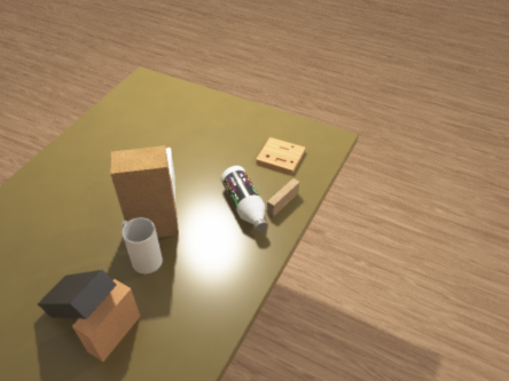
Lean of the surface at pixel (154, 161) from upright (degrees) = 90
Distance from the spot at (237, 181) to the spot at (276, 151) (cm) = 19
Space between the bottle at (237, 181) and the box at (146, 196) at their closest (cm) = 13
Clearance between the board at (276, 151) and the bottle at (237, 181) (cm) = 7
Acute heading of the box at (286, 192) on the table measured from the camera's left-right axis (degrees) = 50
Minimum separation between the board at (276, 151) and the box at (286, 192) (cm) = 5
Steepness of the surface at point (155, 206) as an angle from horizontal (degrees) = 90
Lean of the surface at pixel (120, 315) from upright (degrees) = 0
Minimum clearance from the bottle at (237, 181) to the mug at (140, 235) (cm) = 20
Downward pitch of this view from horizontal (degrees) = 47
